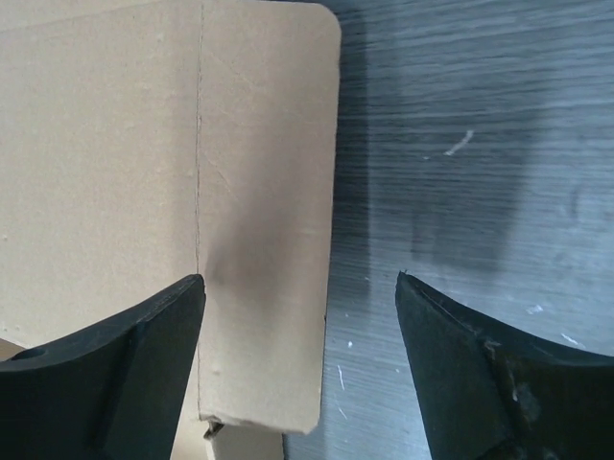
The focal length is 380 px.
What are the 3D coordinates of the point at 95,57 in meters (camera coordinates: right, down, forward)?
(-0.094, -0.080, 0.169)

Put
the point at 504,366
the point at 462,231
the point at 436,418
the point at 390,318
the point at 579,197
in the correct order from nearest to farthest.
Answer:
the point at 504,366 → the point at 436,418 → the point at 579,197 → the point at 462,231 → the point at 390,318

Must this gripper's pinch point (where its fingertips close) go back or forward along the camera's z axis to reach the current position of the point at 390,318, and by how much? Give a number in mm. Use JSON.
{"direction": "forward", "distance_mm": 29}

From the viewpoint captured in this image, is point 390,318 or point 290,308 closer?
point 290,308

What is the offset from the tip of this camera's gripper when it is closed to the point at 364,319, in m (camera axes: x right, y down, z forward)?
(0.033, 0.024, 0.035)

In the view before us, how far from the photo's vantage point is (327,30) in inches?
4.96

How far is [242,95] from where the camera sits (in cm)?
14.1

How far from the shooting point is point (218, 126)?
0.482 ft

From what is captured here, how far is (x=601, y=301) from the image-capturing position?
13.6 centimetres

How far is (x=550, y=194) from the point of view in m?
0.130

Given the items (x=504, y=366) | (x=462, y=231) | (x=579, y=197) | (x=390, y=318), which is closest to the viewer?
(x=504, y=366)

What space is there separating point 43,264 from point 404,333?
189 mm

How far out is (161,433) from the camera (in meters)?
0.105

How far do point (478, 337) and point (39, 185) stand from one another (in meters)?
0.215

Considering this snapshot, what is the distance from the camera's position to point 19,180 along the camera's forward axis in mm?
202

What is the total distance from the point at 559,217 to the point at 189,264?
143 millimetres

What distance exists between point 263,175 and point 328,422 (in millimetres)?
161

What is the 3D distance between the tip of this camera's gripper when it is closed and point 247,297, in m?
0.021

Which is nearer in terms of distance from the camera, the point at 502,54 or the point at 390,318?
the point at 502,54

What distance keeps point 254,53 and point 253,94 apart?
15mm

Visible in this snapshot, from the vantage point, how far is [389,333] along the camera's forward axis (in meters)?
0.182

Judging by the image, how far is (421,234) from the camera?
15.6cm

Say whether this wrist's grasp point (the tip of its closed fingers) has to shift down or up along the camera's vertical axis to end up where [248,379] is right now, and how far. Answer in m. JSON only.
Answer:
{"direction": "down", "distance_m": 0.043}

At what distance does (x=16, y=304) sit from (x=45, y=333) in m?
0.028

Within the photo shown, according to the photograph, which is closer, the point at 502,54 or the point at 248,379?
the point at 502,54

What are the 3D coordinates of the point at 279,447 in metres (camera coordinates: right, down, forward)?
(-0.015, 0.141, 0.248)

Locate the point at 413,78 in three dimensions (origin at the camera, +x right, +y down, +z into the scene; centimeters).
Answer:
(4.0, -5.6, 13.5)
